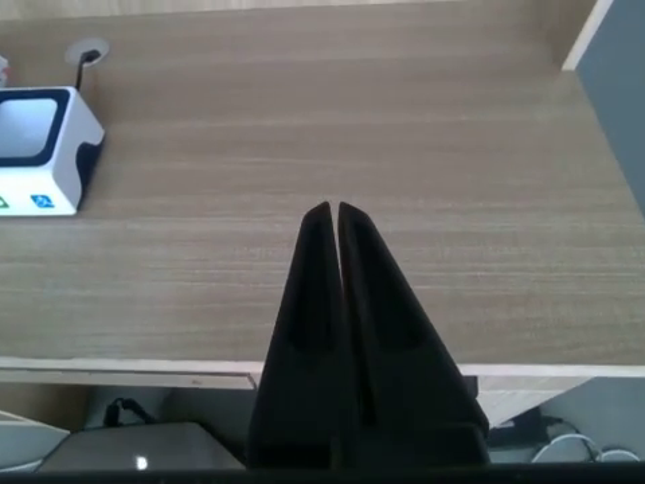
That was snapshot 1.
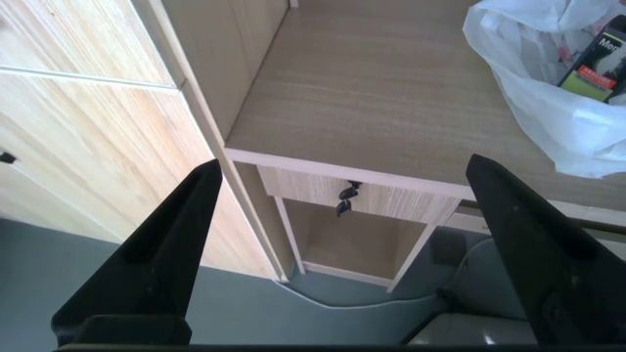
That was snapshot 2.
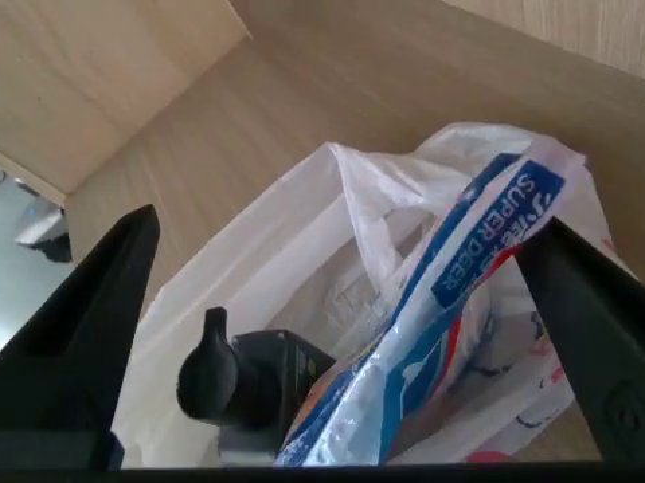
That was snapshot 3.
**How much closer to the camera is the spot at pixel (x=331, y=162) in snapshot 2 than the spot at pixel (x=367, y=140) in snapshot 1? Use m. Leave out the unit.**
0.09

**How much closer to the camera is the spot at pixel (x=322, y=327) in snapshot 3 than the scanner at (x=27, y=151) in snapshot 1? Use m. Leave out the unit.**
0.08

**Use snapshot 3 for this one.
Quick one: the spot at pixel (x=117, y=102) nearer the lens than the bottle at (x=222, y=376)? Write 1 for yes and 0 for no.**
0

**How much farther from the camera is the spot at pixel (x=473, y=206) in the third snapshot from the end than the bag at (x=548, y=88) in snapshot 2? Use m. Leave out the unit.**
0.09

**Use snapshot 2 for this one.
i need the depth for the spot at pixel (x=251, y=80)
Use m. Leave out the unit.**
0.45

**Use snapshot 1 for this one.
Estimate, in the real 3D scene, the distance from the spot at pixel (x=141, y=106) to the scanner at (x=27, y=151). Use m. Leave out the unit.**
0.16

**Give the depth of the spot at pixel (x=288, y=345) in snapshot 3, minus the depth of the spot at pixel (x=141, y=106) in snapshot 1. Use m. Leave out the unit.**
-0.30

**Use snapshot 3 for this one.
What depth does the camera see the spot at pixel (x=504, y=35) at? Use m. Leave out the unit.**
0.39

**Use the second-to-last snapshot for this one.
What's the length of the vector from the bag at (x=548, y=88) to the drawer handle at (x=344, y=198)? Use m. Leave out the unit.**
0.25

